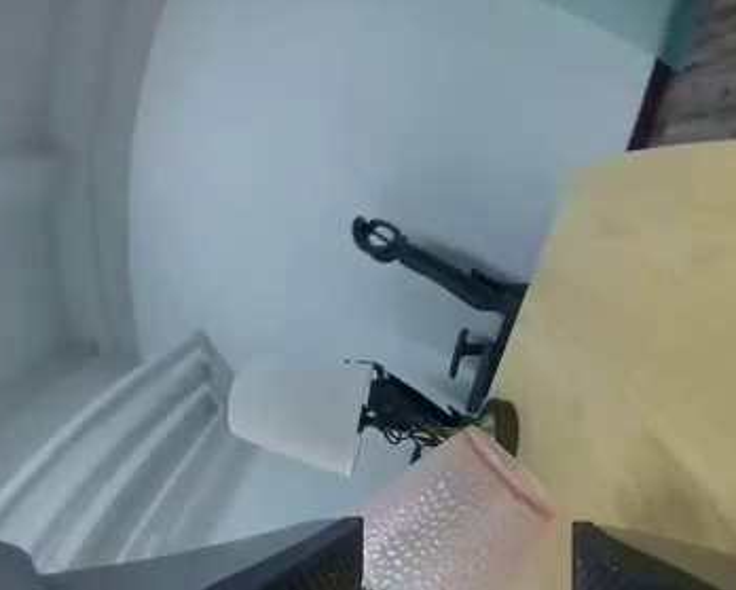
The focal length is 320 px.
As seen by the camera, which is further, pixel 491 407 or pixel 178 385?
pixel 178 385

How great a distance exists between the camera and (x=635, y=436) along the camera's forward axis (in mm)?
161

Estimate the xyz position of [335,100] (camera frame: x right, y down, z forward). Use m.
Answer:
(-0.172, -0.849, 1.387)

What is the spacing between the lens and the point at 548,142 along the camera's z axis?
1.24 m

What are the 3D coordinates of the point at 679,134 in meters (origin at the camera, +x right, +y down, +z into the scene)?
(1.207, -0.772, 0.908)

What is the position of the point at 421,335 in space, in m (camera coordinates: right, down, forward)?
(0.266, 0.198, 1.589)

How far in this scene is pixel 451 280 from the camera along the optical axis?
1017mm

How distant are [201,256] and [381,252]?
104.9cm

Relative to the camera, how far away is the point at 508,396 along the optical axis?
0.43 metres

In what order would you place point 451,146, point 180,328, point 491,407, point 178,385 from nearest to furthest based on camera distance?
point 491,407 → point 451,146 → point 178,385 → point 180,328

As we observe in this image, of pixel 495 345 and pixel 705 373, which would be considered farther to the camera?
pixel 495 345

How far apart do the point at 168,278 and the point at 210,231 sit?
15.86 inches

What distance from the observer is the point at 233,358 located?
6.065 feet

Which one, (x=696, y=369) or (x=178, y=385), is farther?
(x=178, y=385)

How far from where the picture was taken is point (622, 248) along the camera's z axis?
24.4cm

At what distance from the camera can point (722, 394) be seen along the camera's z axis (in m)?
0.10

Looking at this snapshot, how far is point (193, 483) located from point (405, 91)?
6.791 feet

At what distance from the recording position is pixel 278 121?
4.776 ft

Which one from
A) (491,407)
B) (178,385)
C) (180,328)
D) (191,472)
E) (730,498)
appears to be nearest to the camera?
(730,498)

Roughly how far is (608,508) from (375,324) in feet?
4.83

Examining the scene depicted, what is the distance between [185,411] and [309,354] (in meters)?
0.83

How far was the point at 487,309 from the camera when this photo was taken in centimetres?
129.8

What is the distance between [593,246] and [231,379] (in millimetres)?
2004
